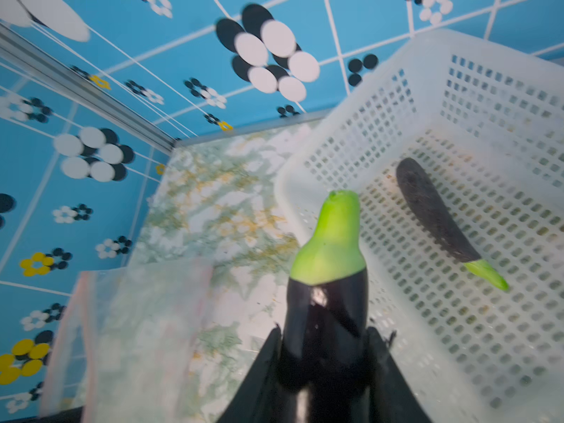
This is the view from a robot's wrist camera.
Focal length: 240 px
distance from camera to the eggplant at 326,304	2.9 in.
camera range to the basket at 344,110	11.1 in.
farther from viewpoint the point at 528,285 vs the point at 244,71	The point at 244,71.
